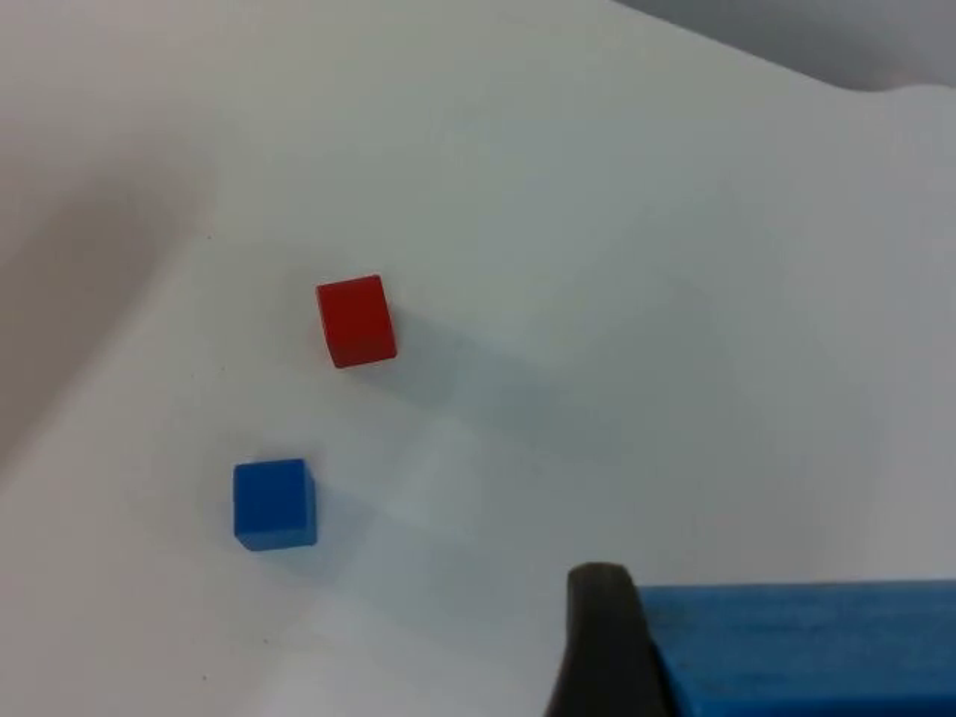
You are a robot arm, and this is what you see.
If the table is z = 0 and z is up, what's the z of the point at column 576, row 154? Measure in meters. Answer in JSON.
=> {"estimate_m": 0.000}
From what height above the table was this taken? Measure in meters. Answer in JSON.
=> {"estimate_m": 0.386}
